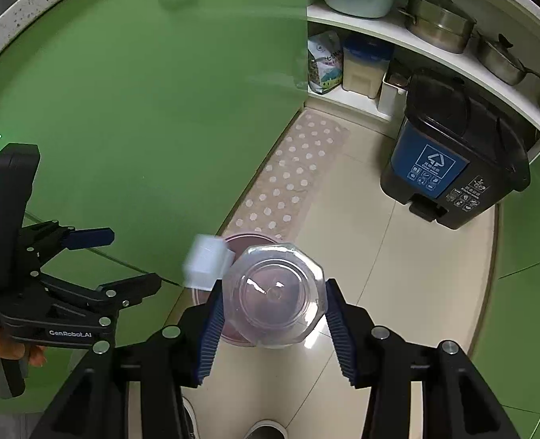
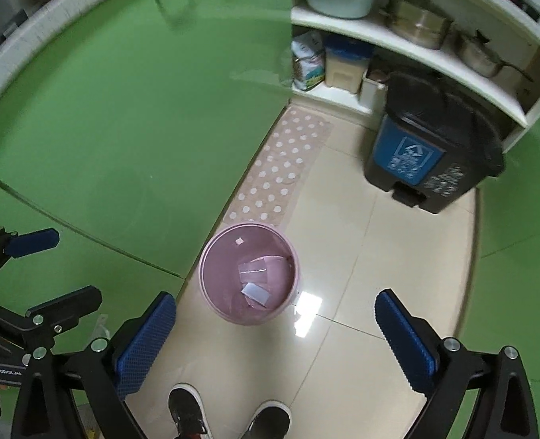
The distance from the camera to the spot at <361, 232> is 0.786m.
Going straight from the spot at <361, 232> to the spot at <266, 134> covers 0.533m.
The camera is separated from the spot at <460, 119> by 0.492m.
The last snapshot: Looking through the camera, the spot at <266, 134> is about 0.956m away.
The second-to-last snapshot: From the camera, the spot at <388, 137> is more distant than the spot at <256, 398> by 0.309m.
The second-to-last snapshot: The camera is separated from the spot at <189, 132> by 0.420m.
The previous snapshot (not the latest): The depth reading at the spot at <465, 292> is 0.605m.
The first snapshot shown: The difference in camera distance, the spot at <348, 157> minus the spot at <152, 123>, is 0.521m.
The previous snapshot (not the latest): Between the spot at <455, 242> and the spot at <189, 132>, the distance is 0.871m.
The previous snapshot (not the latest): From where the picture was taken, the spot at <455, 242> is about 0.678m away.
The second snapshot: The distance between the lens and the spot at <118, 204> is 0.351m.
